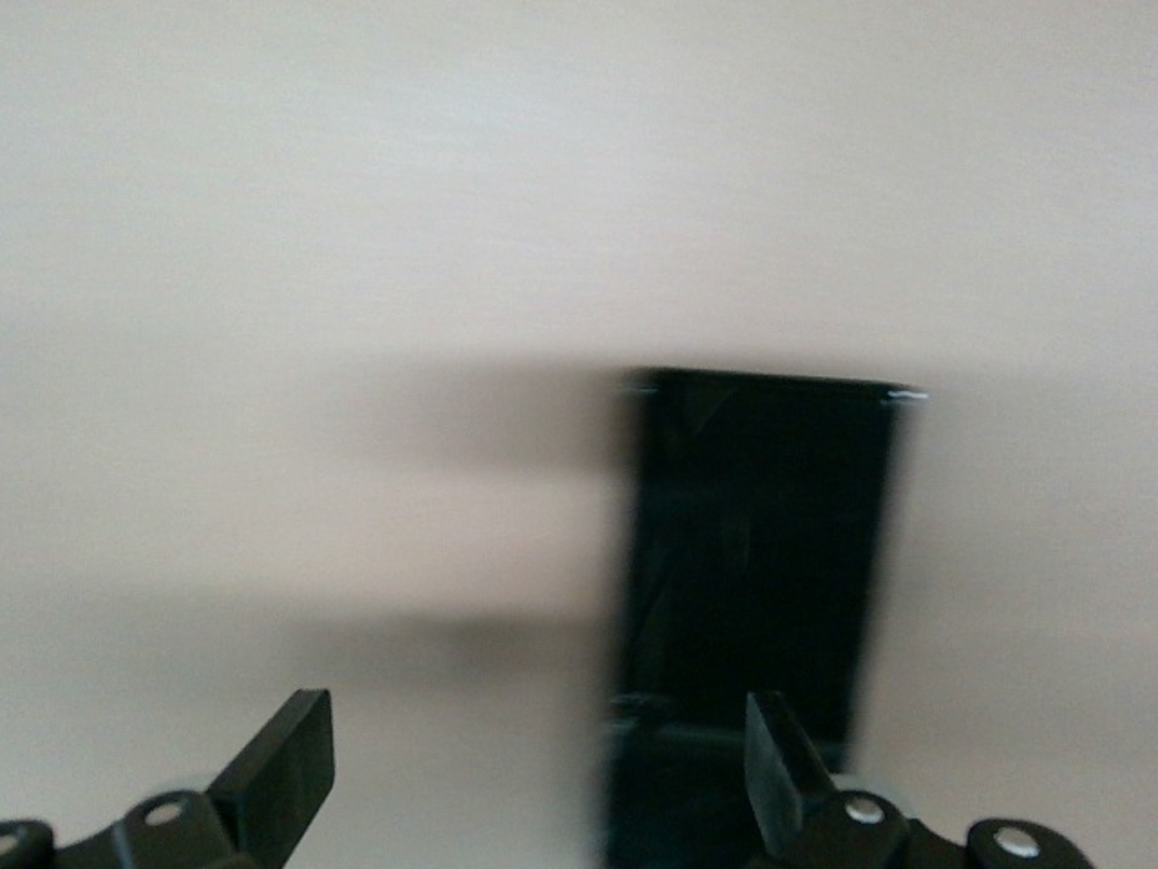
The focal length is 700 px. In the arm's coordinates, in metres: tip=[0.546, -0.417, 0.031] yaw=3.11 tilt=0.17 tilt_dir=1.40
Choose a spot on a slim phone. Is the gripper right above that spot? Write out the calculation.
Slim phone: pixel (762, 563)
Going straight down, the gripper lands at: (551, 626)
Offset right in the image ≈ 0.057 m
Offset up in the image ≈ 0.023 m
Image right, in the arm's axes = (cos(yaw), sin(yaw)) = (cos(3.11), sin(3.11)) = (-1.000, 0.032)
Image up, in the arm's axes = (-sin(yaw), cos(yaw)) = (-0.032, -1.000)
Move = offset right * image right + offset up * image up = 0.057 * (-1.000, 0.032) + 0.023 * (-0.032, -1.000) = (-0.058, -0.021) m
New position = tip + move = (0.546, -0.417) + (-0.058, -0.021) = (0.488, -0.438) m
Length of the move = sqrt((-0.058)^2 + (-0.021)^2) = 0.062 m
Lined up (within 0.02 m)? 0.062 >= 0.02, so no
